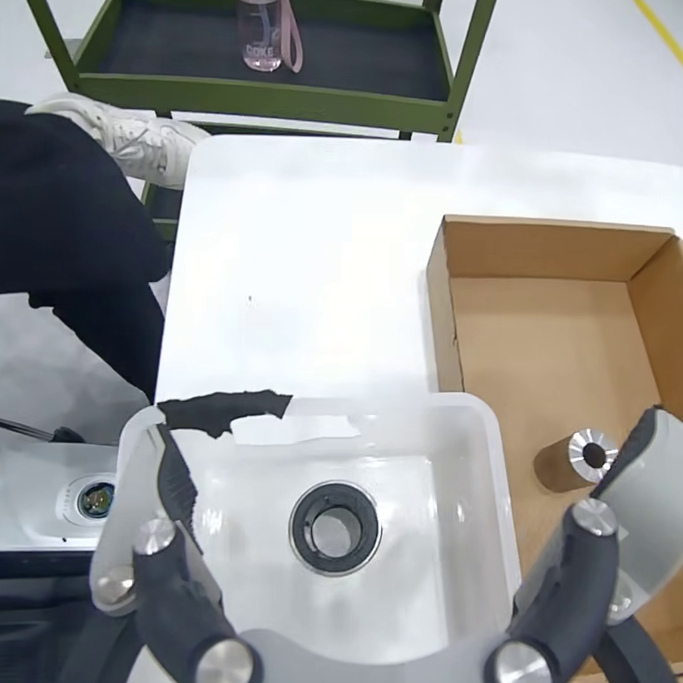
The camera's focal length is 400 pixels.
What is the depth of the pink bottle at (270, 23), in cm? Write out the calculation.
Physical size ≈ 10.3 cm
Endpoints: (237, 27), (295, 21)
Size in the image = √((295 - 237)² + (27 - 21)²) = 58 px
Depth = focal length · physical size / size in the image = 400 · 10.3 / 58 = 71.0 cm
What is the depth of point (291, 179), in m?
0.391
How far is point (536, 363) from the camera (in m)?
0.343
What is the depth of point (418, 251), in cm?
37.7
